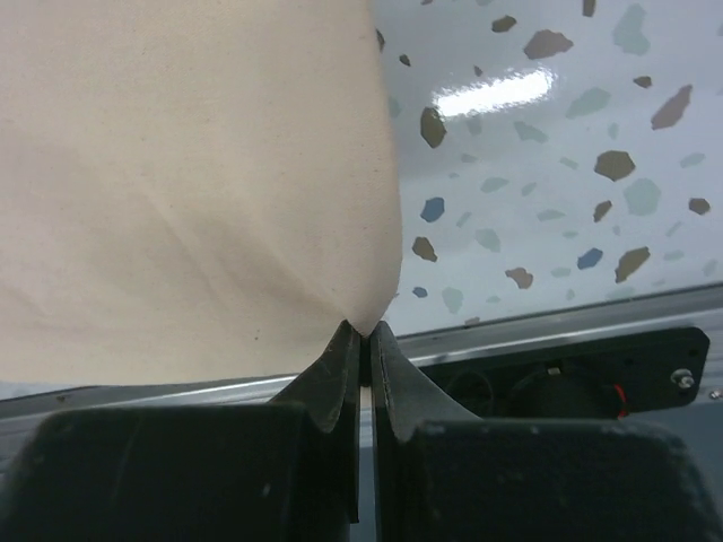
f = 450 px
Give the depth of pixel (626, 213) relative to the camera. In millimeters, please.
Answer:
246mm.
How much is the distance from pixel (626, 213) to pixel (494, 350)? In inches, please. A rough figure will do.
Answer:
5in.
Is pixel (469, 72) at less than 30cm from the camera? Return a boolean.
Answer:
True
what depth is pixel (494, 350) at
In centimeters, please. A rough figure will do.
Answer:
30cm.
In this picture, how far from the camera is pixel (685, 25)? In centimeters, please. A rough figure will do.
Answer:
19cm.
